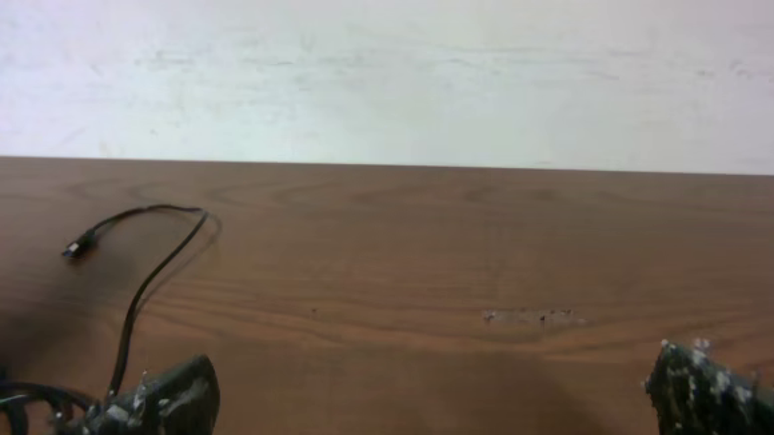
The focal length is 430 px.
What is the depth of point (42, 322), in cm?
35.2
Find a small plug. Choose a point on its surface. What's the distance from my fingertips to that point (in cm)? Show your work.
Where the fingertips would meet: at (422, 397), depth: about 9.5 cm
Small plug: at (82, 246), depth: about 44.2 cm
Ahead = object depth - fingertip depth = 44.2 - 9.5 = 34.7 cm
Right of the fingertips: about -35.2 cm
Down from the fingertips: about -2.7 cm
Straight-line distance = sqrt(ahead^2 + right^2 + down^2) = sqrt(34.7^2 + (-35.2)^2 + (-2.7)^2) = 49.5 cm
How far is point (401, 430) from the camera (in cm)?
26.6
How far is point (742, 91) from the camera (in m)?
0.516
